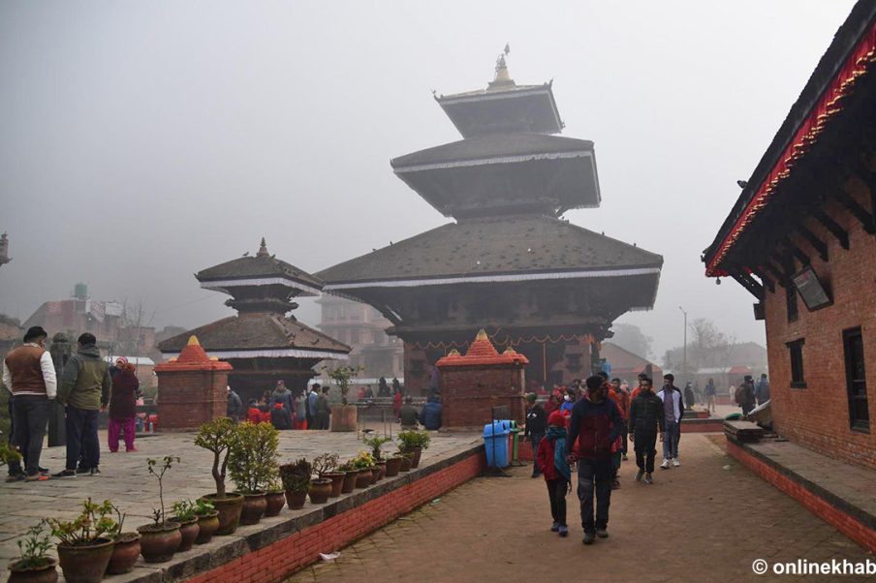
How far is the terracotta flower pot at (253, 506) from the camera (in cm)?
571.5
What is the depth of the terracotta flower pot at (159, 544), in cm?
452.3
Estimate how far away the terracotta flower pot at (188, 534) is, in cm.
483.2
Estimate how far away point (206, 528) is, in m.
5.066
